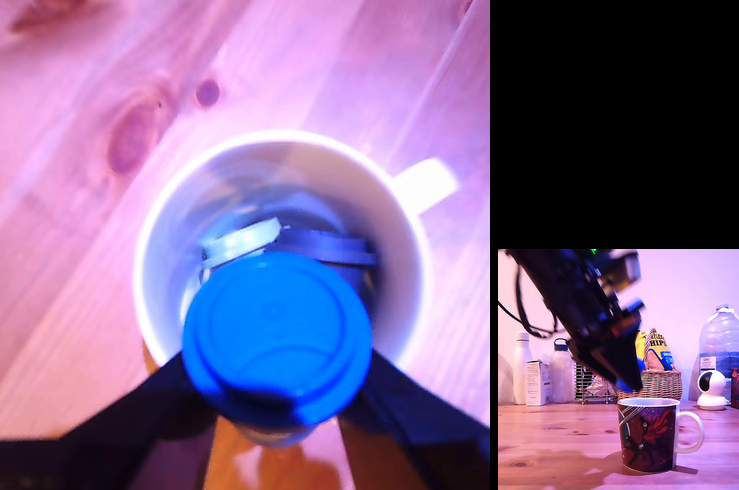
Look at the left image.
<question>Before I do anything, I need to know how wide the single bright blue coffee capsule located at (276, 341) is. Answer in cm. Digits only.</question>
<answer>3.1</answer>
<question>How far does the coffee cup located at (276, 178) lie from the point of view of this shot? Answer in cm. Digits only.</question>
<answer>17.7</answer>
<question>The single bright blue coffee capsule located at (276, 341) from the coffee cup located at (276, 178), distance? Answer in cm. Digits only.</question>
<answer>10.1</answer>
